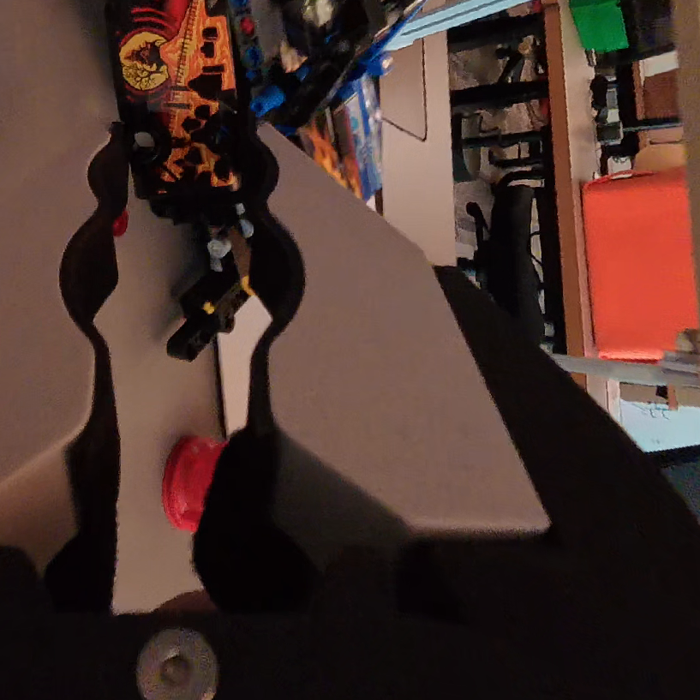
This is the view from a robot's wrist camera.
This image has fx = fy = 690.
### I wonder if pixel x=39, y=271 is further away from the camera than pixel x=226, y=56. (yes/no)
no

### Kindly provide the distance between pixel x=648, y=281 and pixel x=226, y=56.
1648 mm

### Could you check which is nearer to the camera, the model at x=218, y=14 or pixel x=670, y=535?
pixel x=670, y=535

